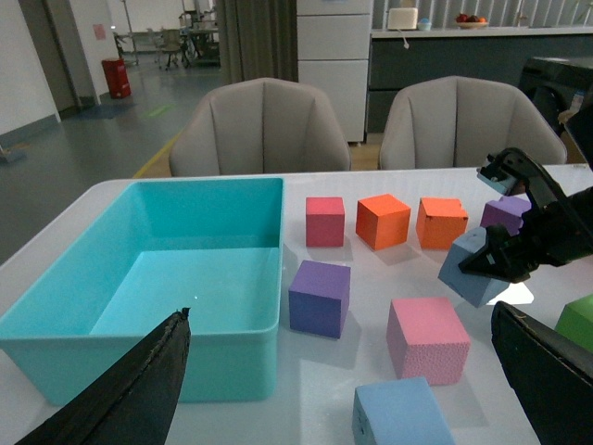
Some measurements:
The photo places pixel column 209, row 268 at a depth of 54.3 cm.
When pixel column 142, row 222 and pixel column 390, row 185 are compared by camera distance, the farther is pixel column 390, row 185.
The distance of pixel column 482, row 153 from pixel column 522, row 390 is about 101.8 cm.
The distance between the lens and pixel column 202, row 264 is 55.0 cm.
A straight line from pixel column 209, row 268 to pixel column 390, row 185 would be 43.1 cm long.
